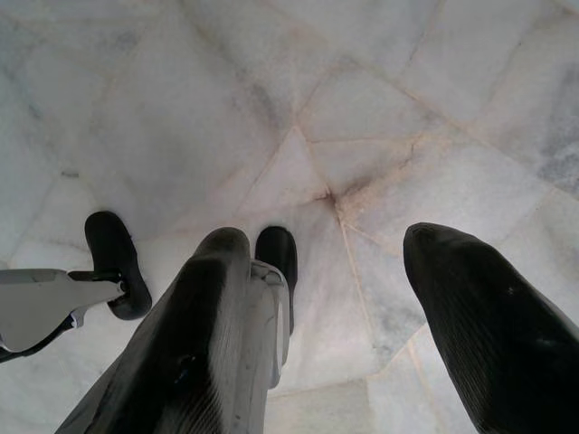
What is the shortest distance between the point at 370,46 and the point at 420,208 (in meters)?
0.285

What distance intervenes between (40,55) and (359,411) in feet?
2.757

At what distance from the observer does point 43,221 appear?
2.138 feet

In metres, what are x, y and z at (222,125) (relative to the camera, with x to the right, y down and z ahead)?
(-0.116, -0.153, 0.628)

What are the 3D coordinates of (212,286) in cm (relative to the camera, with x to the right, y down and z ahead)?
(-1.4, 1.3, 6.8)

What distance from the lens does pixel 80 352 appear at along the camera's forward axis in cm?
66.3

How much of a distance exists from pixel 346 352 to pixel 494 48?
57.0cm

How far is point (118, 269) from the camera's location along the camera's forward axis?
60.4 centimetres

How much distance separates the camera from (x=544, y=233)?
2.012ft

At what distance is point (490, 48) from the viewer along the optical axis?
1.981 feet

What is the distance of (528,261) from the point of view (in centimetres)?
61.5

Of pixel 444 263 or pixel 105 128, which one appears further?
pixel 105 128

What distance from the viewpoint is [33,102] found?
64.3 centimetres

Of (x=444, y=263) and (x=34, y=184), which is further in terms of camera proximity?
(x=34, y=184)

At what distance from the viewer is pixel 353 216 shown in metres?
0.622

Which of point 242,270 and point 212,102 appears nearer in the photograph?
point 242,270

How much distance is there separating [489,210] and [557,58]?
27.2 centimetres

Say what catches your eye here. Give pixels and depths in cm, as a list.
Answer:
- pale floor tiles (380, 100): 61.3 cm
